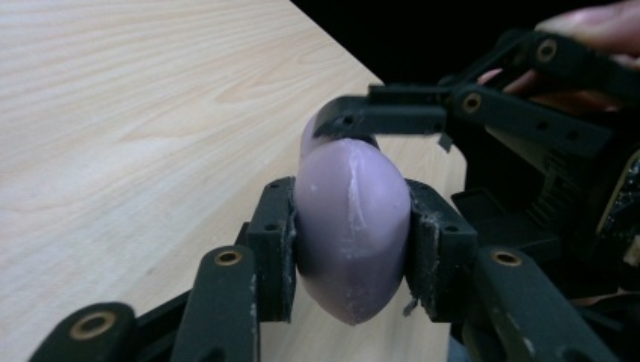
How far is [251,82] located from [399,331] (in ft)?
0.812

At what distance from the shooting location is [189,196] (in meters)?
0.200

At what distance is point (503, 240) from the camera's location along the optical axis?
9.7 centimetres

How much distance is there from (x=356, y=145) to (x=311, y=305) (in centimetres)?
14.5

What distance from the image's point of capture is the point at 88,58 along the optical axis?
0.221m

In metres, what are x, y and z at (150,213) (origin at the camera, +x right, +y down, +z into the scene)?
(-0.094, 0.018, 0.181)

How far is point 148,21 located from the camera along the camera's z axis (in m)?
0.281

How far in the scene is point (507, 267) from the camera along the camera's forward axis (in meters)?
0.064

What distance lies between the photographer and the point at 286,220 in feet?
0.258

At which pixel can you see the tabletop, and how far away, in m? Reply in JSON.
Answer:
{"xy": [136, 128], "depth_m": 0.208}

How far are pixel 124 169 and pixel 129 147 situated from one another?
1.8 centimetres

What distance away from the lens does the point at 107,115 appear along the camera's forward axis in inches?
7.98

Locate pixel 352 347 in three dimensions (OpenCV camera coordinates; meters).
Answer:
(0.021, 0.102, 0.198)

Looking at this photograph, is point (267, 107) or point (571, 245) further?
point (267, 107)

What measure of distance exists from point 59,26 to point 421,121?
10.31 inches

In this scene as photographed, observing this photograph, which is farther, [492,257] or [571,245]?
[571,245]

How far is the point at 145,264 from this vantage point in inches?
6.49

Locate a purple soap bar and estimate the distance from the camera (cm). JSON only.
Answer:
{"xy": [350, 227], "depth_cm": 7.7}

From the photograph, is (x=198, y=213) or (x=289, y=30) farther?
(x=289, y=30)
